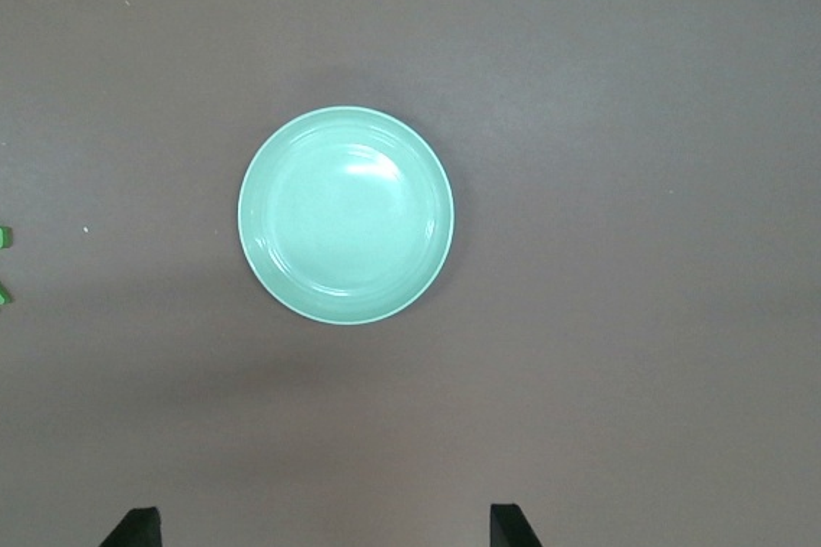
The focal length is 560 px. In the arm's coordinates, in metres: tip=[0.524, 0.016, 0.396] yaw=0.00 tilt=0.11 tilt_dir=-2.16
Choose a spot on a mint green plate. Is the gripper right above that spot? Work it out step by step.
Mint green plate: pixel (345, 208)
Spot straight below the gripper: (372, 291)
Gap right in the image ~ -0.025 m
Gap up in the image ~ 0.079 m
Image right, in the arm's axes = (cos(yaw), sin(yaw)) = (cos(0.00), sin(0.00)) = (1.000, 0.000)
Image up, in the arm's axes = (-sin(yaw), cos(yaw)) = (0.000, 1.000)
Move = gap right * image right + gap up * image up = -0.025 * (1.000, 0.000) + 0.079 * (0.000, 1.000) = (-0.025, 0.079) m
Target = tip + move = (0.524, 0.016) + (-0.025, 0.079) = (0.499, 0.095) m
Distance to move = sqrt((-0.025)**2 + 0.079**2) = 0.083 m
Lined up (within 0.02 m)? 0.083 >= 0.02, so no
